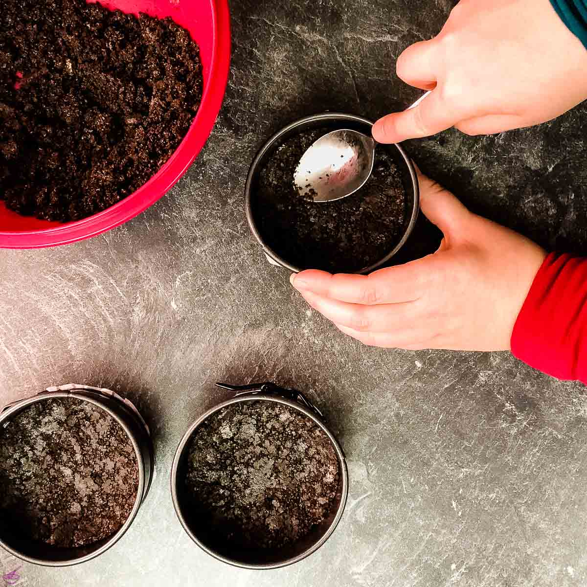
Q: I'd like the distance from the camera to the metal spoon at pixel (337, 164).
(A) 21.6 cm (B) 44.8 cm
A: B
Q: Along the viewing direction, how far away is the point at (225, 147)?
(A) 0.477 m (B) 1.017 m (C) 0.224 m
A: A
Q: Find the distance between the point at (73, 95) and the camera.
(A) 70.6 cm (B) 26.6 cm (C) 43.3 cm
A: C
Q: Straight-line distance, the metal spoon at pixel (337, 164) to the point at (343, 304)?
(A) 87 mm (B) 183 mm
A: A
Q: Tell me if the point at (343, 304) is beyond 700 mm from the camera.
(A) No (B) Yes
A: A
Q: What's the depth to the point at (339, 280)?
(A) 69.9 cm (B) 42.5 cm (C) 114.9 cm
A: B
